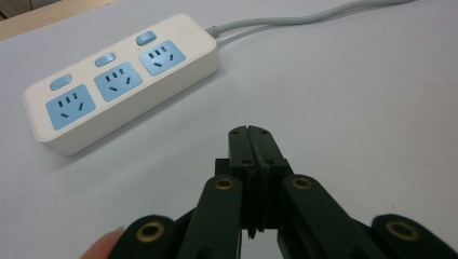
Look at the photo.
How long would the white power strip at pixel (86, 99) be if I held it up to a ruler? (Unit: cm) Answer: Around 16.4 centimeters long.
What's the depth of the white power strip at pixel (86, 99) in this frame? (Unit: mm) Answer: It's about 189 millimeters away.
